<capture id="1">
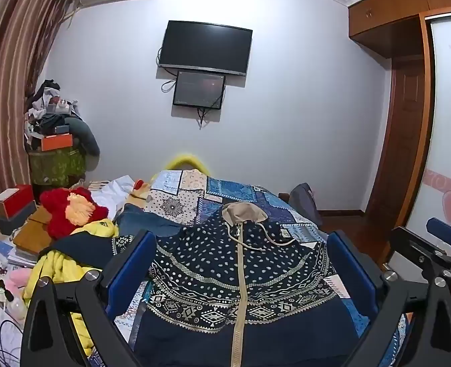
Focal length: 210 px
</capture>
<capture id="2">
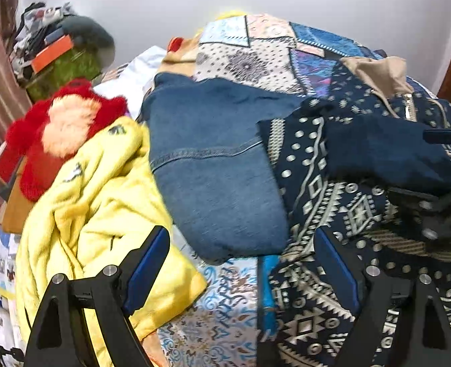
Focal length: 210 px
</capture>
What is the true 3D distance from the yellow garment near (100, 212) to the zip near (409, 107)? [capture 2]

Approximately 0.46 metres

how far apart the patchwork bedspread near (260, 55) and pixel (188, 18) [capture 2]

Approximately 0.99 metres

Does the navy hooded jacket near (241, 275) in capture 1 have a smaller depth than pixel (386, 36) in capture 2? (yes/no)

Yes

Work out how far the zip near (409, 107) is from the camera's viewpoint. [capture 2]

Approximately 0.21 metres

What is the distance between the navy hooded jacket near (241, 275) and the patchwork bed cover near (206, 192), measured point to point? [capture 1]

Approximately 0.53 metres

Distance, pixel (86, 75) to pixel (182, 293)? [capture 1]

Approximately 1.98 metres

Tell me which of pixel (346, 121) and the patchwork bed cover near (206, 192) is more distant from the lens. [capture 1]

Pixel (346, 121)

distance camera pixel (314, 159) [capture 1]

Approximately 1.90 metres

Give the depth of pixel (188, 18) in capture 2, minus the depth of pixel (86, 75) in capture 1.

-0.41 metres

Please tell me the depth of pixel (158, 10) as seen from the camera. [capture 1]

Approximately 1.28 metres

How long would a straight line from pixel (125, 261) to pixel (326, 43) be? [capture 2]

Approximately 0.66 metres

